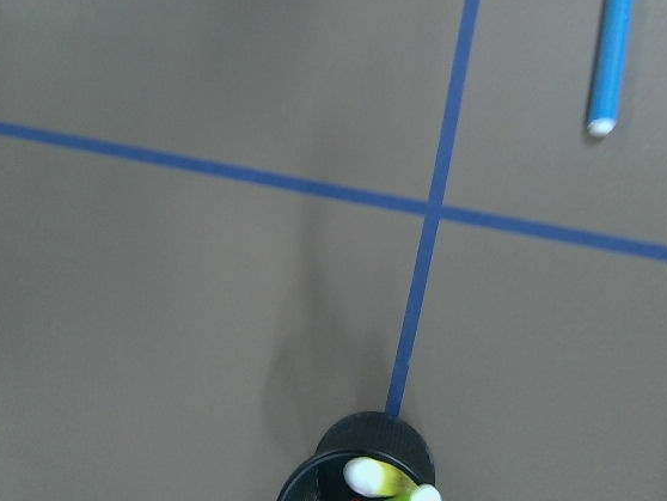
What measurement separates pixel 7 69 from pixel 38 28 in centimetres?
4.1

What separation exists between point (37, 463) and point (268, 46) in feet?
1.157

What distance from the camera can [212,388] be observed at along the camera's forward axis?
1.309ft

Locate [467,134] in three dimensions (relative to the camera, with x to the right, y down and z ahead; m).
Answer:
(0.093, -0.080, 0.379)

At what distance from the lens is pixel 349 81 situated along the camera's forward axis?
395 mm

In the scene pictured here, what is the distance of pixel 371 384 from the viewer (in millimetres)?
381

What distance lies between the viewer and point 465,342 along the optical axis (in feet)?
1.220

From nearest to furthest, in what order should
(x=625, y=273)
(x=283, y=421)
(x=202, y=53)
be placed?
(x=625, y=273) < (x=283, y=421) < (x=202, y=53)

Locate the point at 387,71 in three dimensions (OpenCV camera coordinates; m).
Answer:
(0.039, -0.127, 0.391)

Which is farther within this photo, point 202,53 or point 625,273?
point 202,53

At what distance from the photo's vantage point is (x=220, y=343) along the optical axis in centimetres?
39.9

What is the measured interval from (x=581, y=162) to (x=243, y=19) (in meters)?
0.262

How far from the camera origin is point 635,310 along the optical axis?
1.165 ft

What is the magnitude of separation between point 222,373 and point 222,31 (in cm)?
25.1

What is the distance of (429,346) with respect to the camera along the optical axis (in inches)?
14.79

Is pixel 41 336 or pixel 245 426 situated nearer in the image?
pixel 245 426

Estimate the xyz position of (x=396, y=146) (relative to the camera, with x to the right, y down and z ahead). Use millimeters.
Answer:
(44, -73, 387)

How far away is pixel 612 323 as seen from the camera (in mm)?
357

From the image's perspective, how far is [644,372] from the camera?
1.155ft

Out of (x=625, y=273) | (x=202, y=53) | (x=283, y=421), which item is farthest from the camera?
(x=202, y=53)

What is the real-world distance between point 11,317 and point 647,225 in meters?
0.460

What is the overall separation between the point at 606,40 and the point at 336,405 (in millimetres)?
303
